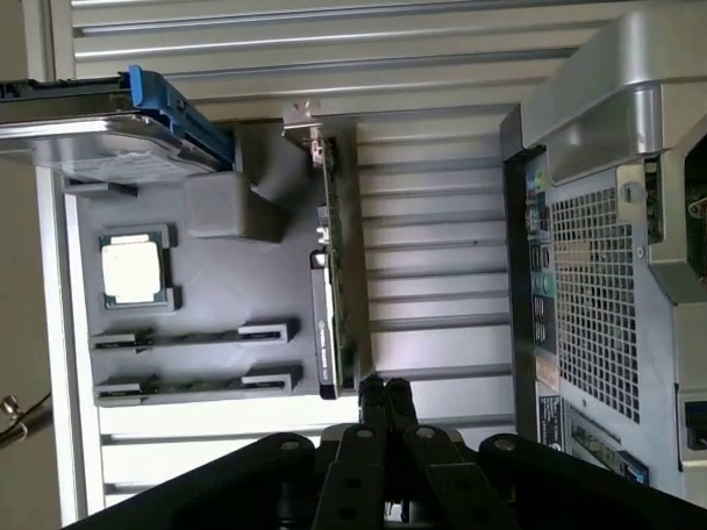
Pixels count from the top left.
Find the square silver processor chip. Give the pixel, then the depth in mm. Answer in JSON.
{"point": [133, 269], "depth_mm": 331}
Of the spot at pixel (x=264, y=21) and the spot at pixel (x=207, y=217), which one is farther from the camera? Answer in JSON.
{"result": "spot at pixel (x=264, y=21)"}
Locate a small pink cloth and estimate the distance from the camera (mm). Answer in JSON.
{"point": null, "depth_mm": null}
